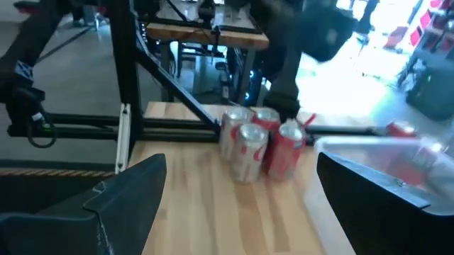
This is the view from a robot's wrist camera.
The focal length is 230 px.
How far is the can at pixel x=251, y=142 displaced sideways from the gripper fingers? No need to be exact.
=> 0.04 metres to the right, roughly.
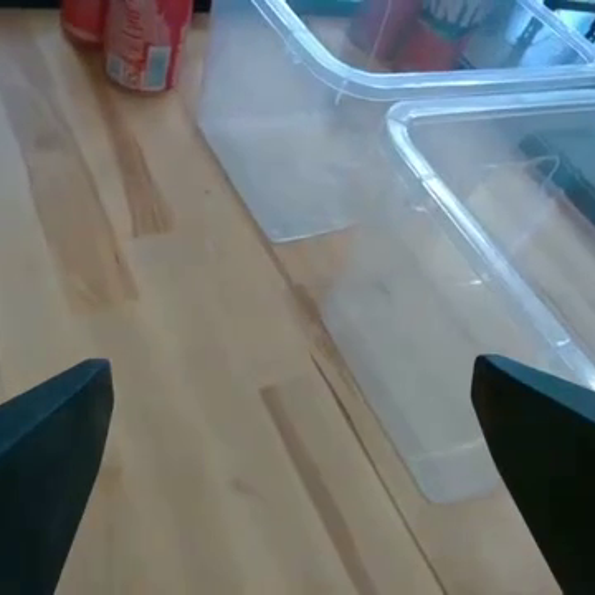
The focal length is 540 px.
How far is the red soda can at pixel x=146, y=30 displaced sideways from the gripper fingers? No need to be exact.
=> 0.09 metres to the left, roughly.
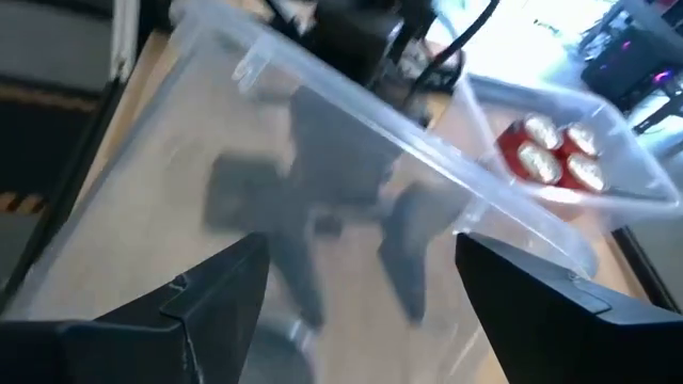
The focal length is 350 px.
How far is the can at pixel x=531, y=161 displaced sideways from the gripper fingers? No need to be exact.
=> 0.17 metres to the right, roughly.
